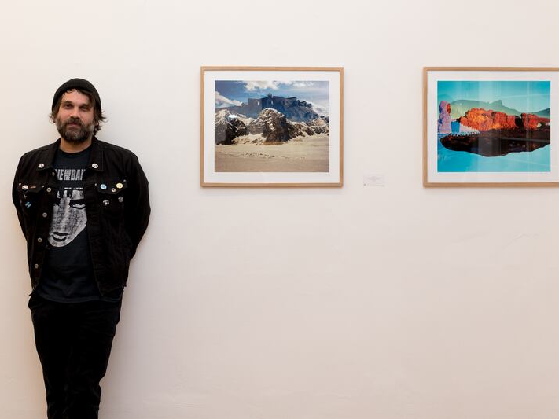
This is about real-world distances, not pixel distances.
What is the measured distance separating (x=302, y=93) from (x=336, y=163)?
1.42 feet

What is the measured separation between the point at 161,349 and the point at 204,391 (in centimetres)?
33

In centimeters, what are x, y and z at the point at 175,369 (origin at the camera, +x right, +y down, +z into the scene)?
(-57, 88, 236)

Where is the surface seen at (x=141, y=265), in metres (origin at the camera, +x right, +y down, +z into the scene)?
(-0.76, 0.31, 2.36)

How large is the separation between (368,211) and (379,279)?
0.38m

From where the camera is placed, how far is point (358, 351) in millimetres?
2380

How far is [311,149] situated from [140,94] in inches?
38.9

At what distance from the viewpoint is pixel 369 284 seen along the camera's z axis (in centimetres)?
238

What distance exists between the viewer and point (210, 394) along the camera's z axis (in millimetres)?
2361

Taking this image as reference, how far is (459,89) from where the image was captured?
7.79 ft

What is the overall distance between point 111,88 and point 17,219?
888 millimetres

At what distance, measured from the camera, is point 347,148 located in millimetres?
2385

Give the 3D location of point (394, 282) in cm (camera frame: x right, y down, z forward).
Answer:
(63, 40, 239)

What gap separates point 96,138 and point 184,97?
1.68 ft

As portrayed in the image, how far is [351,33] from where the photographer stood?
2.37 m

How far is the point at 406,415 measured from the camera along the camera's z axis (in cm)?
238

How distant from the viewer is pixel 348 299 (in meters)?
2.38

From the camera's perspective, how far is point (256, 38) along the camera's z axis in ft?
7.73
